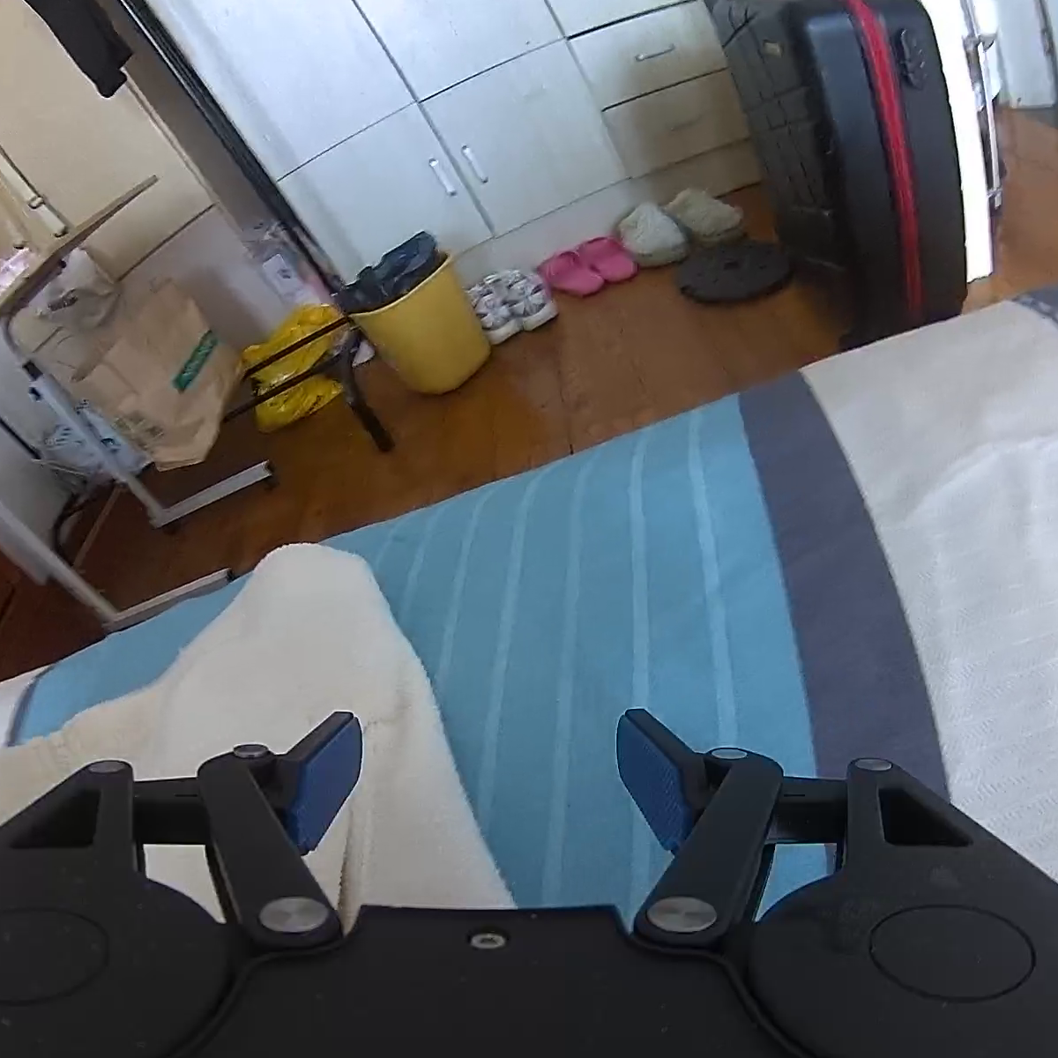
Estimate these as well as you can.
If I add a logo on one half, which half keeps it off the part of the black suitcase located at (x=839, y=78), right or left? left
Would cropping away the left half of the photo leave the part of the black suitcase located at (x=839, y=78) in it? yes
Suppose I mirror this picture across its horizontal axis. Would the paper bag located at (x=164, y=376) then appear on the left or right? left
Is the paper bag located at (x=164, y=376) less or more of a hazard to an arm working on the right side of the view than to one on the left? less
